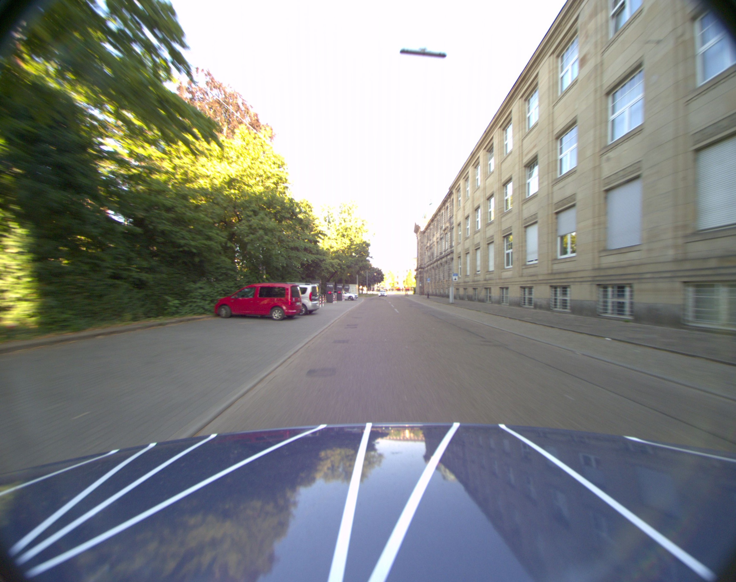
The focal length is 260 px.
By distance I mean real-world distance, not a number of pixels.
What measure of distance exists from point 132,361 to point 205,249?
8291 mm

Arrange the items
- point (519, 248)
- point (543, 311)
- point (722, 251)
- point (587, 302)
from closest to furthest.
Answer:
point (722, 251) < point (587, 302) < point (543, 311) < point (519, 248)

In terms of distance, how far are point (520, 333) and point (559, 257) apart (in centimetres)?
795

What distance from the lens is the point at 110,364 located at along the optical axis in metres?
5.48

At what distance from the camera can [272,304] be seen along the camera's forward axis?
40.5ft

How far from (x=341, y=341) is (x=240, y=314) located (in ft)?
22.0

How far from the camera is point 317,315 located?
1633 centimetres

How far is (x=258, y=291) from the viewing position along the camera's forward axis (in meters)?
12.5

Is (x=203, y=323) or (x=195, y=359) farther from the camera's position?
(x=203, y=323)

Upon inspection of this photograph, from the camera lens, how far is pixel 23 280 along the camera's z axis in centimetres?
653

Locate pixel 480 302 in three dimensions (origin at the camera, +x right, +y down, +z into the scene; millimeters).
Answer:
(11015, 837, 25583)

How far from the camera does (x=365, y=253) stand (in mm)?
46512

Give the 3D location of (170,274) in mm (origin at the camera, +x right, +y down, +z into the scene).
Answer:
(-8744, -850, 11382)

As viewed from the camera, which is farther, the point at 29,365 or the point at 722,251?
the point at 722,251

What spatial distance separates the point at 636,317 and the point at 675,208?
392 cm

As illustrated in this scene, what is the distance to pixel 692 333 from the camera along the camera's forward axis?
798 cm

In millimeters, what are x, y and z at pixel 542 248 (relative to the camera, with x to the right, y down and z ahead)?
(10509, -2756, 15661)

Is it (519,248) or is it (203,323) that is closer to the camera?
(203,323)

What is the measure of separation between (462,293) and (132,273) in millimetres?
29868

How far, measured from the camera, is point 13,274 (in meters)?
6.24

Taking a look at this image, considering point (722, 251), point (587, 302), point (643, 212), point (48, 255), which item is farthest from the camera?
point (587, 302)

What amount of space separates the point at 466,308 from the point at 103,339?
2008cm

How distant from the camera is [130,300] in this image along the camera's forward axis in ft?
31.7
